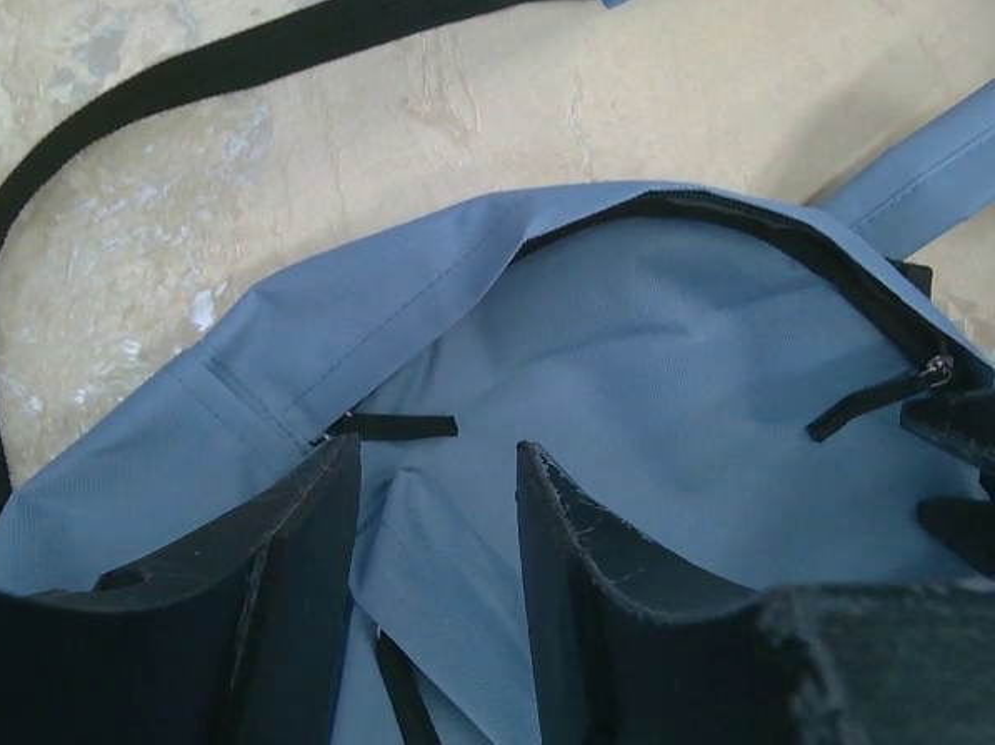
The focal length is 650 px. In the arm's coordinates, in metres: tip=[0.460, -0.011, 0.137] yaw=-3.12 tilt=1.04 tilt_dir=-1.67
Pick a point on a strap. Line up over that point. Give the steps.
Strap: pixel (934, 179)
Spot straight below the gripper: (391, 464)
Error right in the image ≈ 0.223 m
Error up in the image ≈ 0.119 m
Image right, in the arm's axes = (cos(yaw), sin(yaw)) = (cos(-3.12), sin(-3.12)) = (-1.000, -0.022)
Image up, in the arm's axes = (-sin(yaw), cos(yaw)) = (0.022, -1.000)
Move = error right · image right + error up · image up = 0.223 · (-1.000, -0.022) + 0.119 · (0.022, -1.000) = (-0.220, -0.124) m
Target = tip + move = (0.460, -0.011) + (-0.220, -0.124) = (0.240, -0.135) m
Length of the move = √((-0.220)² + (-0.124)²) = 0.253 m
Lined up before the move (within 0.02 m)? 0.253 ≥ 0.02, so no
